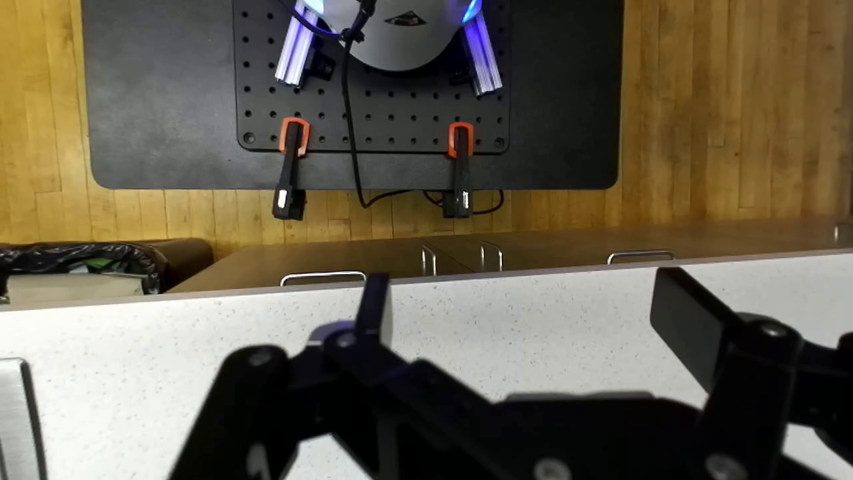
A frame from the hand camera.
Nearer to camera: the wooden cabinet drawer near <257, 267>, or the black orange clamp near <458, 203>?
The black orange clamp, by the look of it.
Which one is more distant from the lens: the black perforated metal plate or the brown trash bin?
The brown trash bin is the farther one.
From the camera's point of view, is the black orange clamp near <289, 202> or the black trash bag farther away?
Probably the black trash bag.
